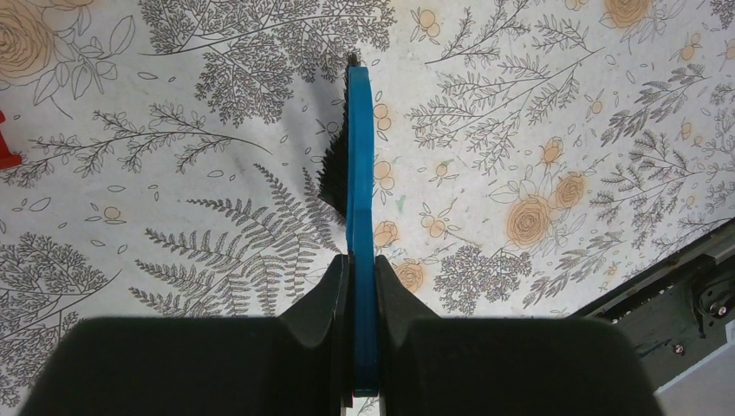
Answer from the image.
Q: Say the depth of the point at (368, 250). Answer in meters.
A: 0.131
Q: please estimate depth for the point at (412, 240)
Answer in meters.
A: 0.262
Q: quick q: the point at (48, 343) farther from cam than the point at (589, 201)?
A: No
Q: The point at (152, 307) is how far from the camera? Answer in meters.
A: 0.224
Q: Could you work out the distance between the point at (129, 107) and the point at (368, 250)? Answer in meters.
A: 0.155
